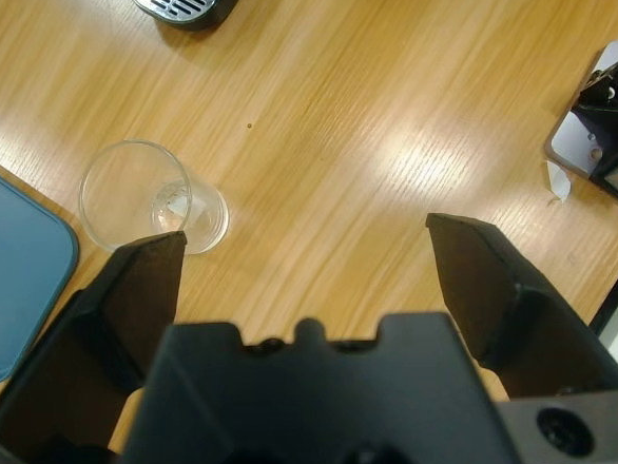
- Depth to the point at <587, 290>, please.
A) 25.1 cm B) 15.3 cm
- A)
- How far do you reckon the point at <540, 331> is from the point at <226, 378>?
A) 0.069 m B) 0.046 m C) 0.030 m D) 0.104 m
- A)
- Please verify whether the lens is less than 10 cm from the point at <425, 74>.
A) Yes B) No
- B)
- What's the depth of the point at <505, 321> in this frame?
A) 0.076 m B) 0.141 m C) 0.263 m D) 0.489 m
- A)
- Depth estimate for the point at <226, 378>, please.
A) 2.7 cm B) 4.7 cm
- B)
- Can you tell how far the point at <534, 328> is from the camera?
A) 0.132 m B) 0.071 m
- B)
